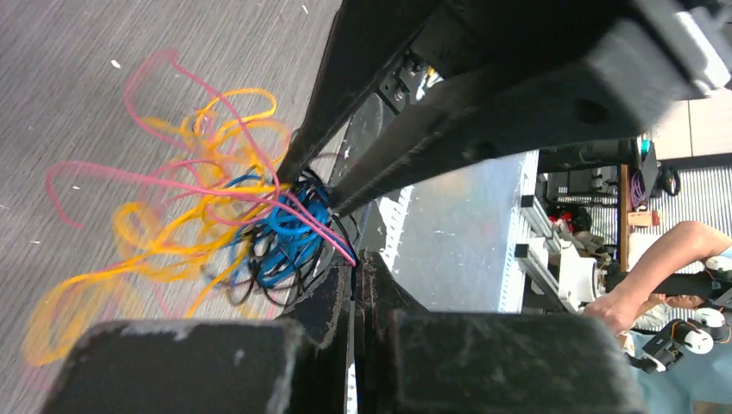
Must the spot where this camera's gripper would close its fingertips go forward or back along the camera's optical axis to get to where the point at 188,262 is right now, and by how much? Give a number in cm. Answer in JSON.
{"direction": "forward", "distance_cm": 11.0}

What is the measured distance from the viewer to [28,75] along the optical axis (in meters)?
0.199

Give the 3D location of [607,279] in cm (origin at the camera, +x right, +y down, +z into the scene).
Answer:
(62.2, 18.3, 95.4)

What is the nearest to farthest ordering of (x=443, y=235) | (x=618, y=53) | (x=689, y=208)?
(x=618, y=53)
(x=443, y=235)
(x=689, y=208)

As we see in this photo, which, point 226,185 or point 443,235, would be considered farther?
point 443,235

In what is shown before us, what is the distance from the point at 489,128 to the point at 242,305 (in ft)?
0.826

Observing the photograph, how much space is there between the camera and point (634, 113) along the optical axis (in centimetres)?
7.1

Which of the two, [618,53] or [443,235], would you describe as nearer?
[618,53]

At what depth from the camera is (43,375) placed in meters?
0.198

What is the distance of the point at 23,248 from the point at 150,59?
0.136 m

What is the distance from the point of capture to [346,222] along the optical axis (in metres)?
0.383

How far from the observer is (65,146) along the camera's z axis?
20.9cm

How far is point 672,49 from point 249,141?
0.278 meters

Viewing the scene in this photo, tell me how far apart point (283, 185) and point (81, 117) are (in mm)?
160

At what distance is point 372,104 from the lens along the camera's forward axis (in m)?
0.424

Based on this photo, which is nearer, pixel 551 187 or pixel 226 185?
pixel 226 185

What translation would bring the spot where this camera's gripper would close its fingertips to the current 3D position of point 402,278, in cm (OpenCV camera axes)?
(4.7, 6.6, 30.0)

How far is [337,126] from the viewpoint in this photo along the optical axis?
0.118 m

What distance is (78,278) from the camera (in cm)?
21.2

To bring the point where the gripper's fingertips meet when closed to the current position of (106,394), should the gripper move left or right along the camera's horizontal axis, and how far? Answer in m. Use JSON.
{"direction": "left", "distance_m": 0.018}

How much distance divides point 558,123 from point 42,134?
251mm

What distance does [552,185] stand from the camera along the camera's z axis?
3.951 metres

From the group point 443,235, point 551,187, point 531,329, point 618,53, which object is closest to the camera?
point 531,329

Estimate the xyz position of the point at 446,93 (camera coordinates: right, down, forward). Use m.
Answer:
(0.025, -0.036, 0.117)

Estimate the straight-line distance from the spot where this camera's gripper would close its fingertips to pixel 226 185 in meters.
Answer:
0.171

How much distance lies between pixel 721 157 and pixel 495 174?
3.809 m

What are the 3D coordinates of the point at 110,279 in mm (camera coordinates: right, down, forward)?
(-154, 43, 223)
